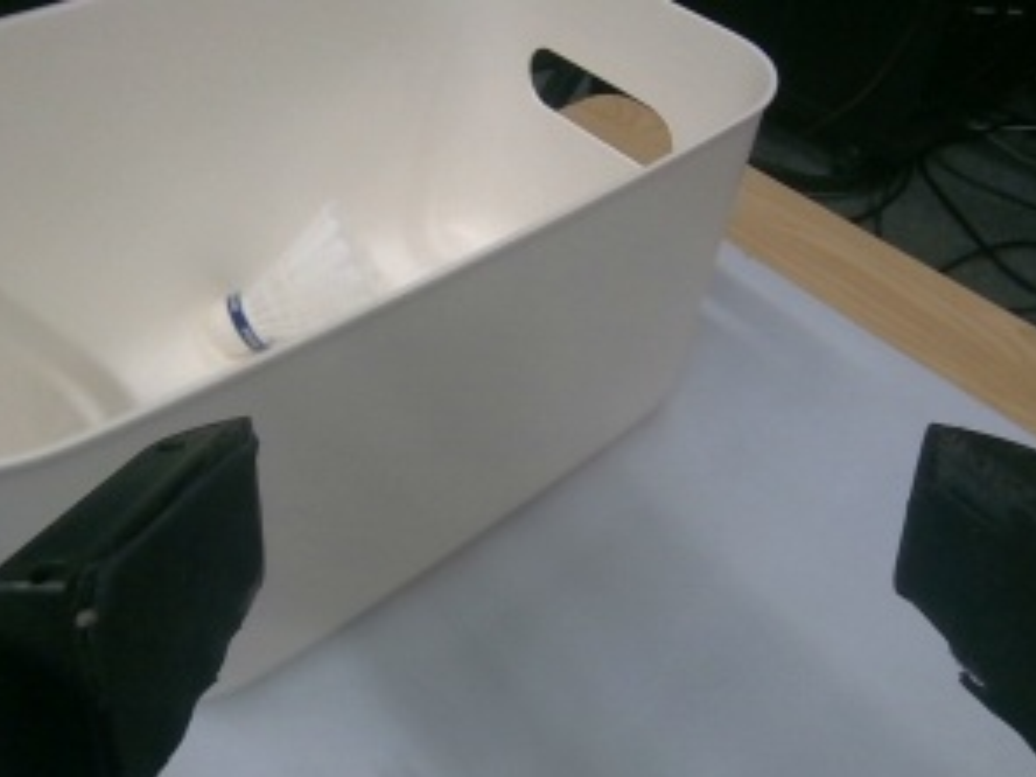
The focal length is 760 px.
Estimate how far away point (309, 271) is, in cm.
36.1
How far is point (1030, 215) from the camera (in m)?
1.47
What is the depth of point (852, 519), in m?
0.30
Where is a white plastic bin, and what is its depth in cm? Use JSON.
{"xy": [43, 173], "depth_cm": 27.1}
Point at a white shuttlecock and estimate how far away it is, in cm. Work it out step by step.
Location: (320, 285)
Edges: (217, 344), (356, 249)
Size in the image = sqrt((356 - 217)**2 + (344 - 249)**2) = 168 px
True size ~ 8.0 cm
Distance from the camera = focal length * true size / size in the image = 760 * 8.0 / 168 = 36.2 cm
